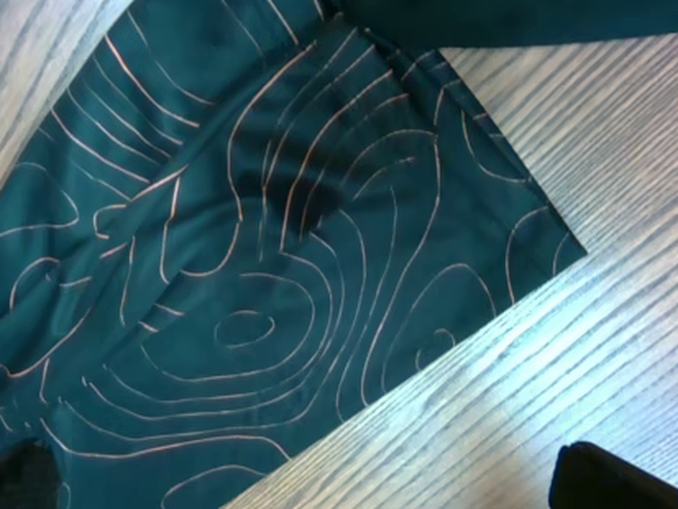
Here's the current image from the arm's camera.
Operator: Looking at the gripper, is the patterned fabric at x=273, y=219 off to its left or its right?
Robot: Left.
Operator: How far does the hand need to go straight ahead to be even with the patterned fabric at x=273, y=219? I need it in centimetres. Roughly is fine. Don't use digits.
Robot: Fourteen centimetres.
